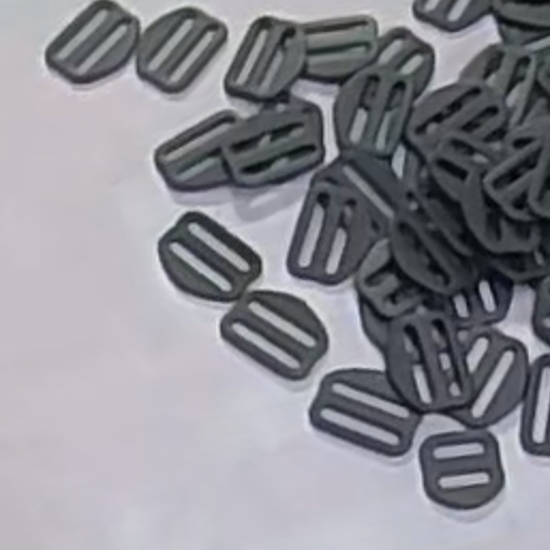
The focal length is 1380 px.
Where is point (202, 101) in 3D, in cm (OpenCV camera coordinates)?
(-2.4, -5.7, 46.7)

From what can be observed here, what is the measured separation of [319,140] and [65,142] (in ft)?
0.277

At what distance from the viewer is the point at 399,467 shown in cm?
41.0

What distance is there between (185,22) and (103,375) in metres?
0.129

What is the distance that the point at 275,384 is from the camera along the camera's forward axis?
1.387ft

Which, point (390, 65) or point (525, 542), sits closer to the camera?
point (525, 542)

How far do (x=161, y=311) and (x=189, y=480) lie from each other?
0.057 meters

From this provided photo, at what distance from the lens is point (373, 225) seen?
17.41 inches

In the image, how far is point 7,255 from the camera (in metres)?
0.448

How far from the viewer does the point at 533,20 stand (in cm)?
47.2

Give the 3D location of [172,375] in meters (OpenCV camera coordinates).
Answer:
(-0.032, 0.031, 0.427)

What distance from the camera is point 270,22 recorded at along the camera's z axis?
18.62 inches

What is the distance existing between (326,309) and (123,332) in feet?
0.210

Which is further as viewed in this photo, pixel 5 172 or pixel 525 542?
pixel 5 172

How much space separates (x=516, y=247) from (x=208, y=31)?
0.132 meters

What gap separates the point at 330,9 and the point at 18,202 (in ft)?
0.403

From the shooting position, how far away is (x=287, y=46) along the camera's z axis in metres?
0.471

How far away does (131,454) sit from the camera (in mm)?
417

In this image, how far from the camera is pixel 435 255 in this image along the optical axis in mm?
435

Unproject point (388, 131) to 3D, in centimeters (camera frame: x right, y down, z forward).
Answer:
(3.7, -4.6, 45.7)
